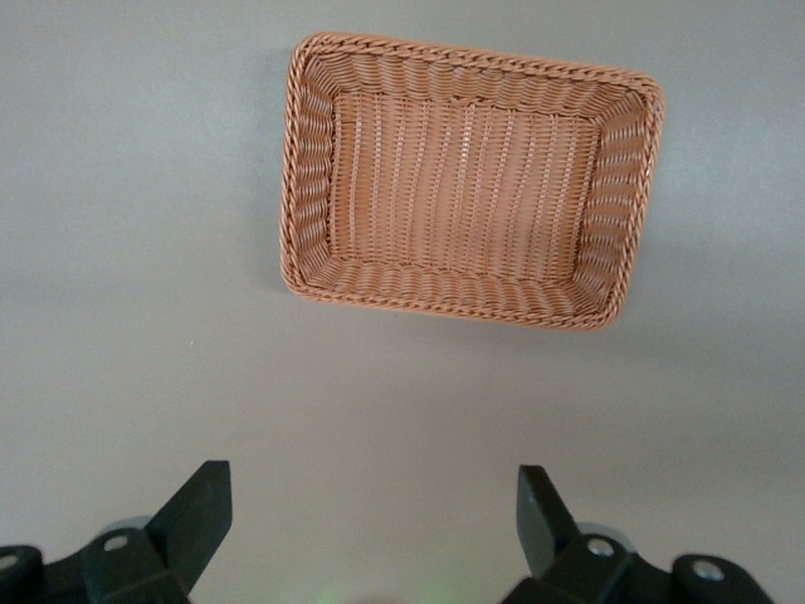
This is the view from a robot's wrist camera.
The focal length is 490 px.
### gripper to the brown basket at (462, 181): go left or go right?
Going by the photo, right.

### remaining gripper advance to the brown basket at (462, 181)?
I'd say 14.5 in.

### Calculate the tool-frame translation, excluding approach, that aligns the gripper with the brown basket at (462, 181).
Move 2.7 in right and 6.4 in up.

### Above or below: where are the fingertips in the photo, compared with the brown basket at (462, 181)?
In the photo, the fingertips are below the brown basket at (462, 181).

